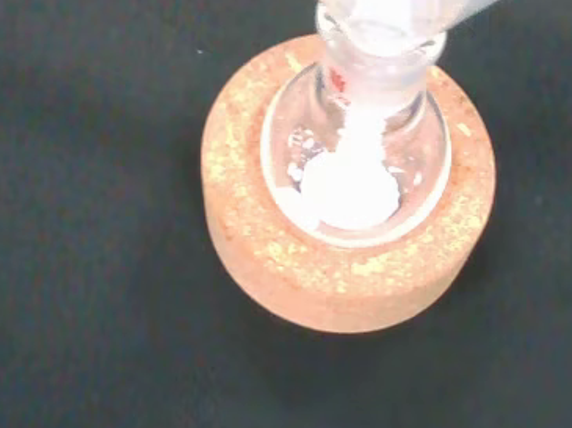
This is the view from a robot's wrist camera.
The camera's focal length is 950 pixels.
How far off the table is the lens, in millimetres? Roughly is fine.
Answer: 259 mm.
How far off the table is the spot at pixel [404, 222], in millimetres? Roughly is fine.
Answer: 30 mm.
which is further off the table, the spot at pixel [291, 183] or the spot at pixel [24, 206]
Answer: The spot at pixel [291, 183].
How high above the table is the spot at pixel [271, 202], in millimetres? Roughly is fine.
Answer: 32 mm.
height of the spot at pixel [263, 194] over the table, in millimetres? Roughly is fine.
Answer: 31 mm.
